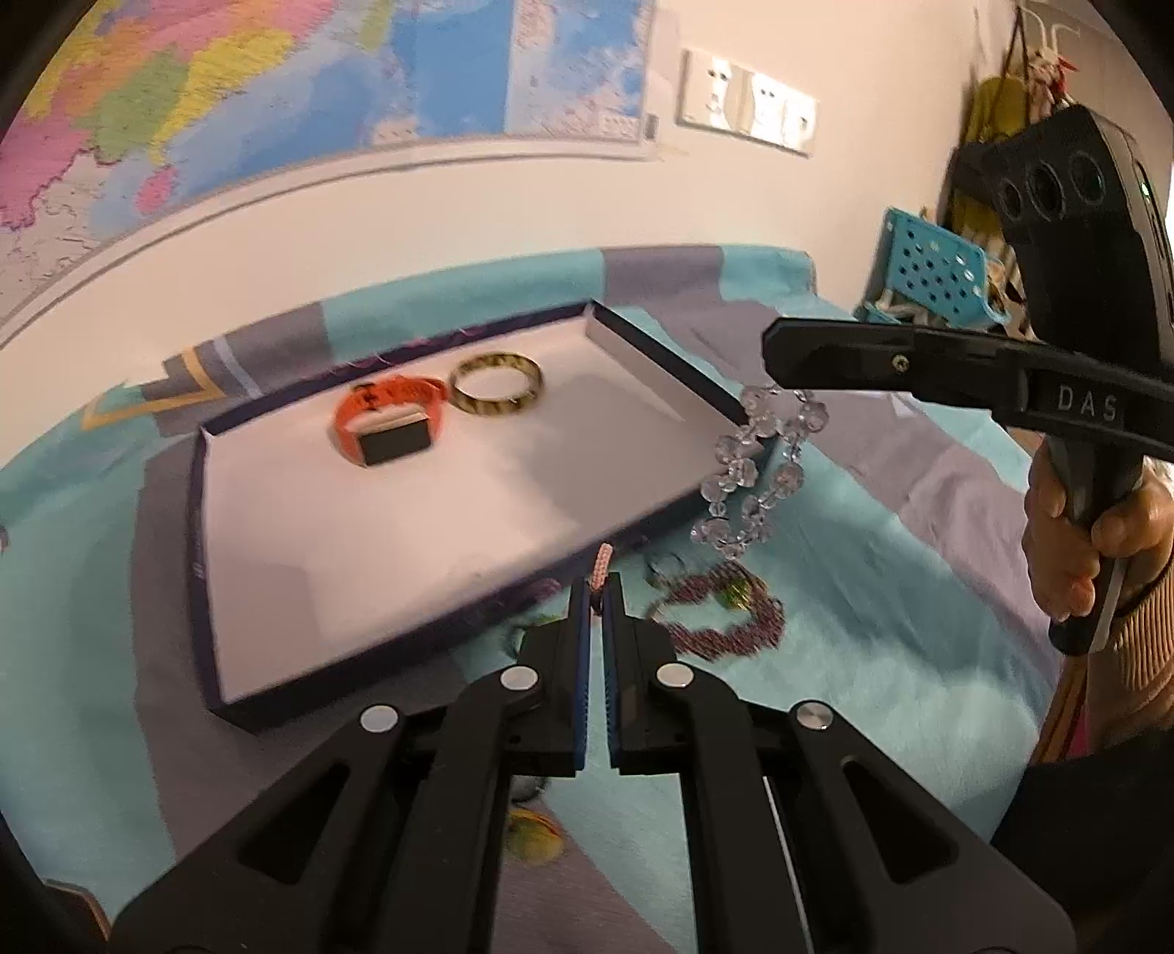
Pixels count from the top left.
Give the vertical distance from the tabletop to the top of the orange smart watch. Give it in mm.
24 mm

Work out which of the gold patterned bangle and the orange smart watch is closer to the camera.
The orange smart watch

